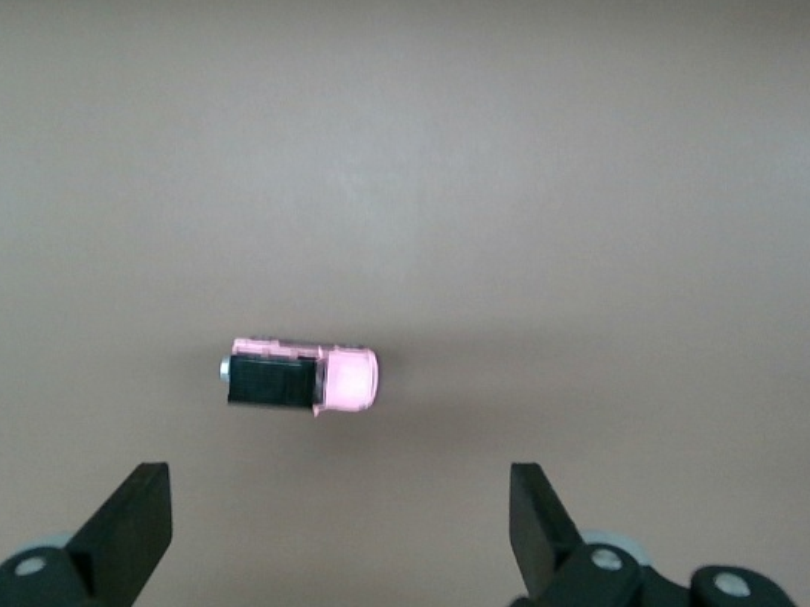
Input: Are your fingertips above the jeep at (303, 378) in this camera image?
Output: No.
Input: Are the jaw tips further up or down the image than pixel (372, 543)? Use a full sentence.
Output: In the image, the jaw tips appear further up.
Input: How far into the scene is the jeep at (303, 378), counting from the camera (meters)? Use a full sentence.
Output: The picture puts the jeep at (303, 378) at a depth of 0.498 m.
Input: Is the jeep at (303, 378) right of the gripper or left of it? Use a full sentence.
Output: The jeep at (303, 378) lies to the gripper's left.
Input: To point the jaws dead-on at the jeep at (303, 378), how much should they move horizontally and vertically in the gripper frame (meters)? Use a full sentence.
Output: To center the jeep at (303, 378) on the tool axis, the gripper moves 0.055 m left and 0.072 m down.
